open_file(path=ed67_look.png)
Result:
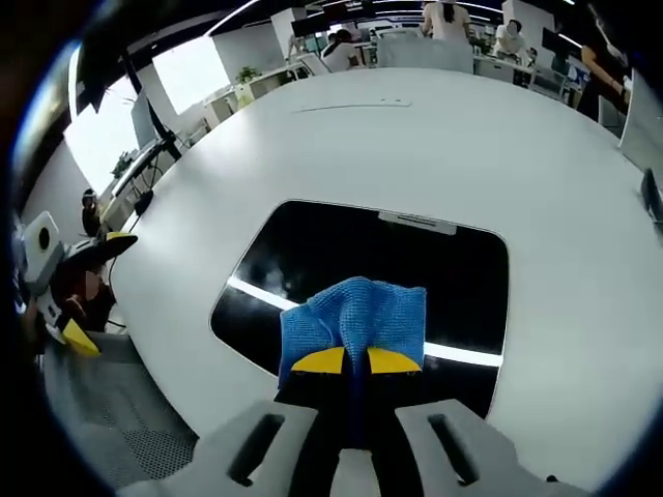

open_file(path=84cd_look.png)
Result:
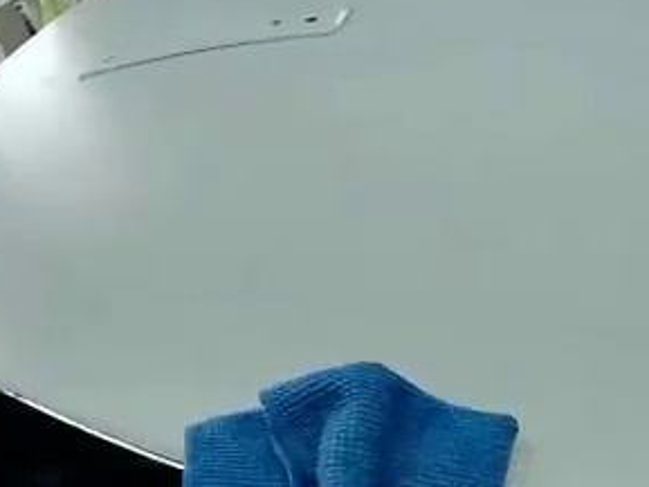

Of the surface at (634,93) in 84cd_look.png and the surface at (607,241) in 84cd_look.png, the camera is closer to the surface at (607,241) in 84cd_look.png.
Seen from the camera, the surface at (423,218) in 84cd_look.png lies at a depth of twenty centimetres.
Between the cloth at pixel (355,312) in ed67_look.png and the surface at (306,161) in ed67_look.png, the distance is twenty-four centimetres.
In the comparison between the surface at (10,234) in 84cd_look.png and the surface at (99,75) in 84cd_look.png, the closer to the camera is the surface at (10,234) in 84cd_look.png.
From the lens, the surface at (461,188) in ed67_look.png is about twenty centimetres away.
